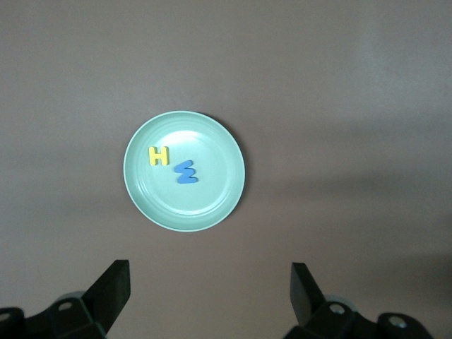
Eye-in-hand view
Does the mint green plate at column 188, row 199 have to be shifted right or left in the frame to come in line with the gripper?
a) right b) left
a) right
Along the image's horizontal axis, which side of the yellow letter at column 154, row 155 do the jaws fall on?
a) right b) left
a) right
